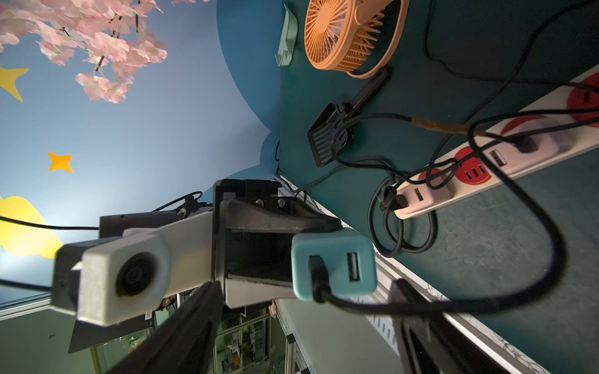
Q: Starting at the blue plug @ <344, 248> and applying the offset to the free red socket @ <473, 174> twice, on which side of the free red socket @ <473, 174> do you land, right or left?
A: right
Q: Is the free red socket @ <473, 174> neither left of the centre nor in the exact middle of the photo?
A: yes
Q: Would the free red socket @ <473, 174> need a longer hook than the black slotted scoop @ <333, 116> to pull it in to the camera?
A: no
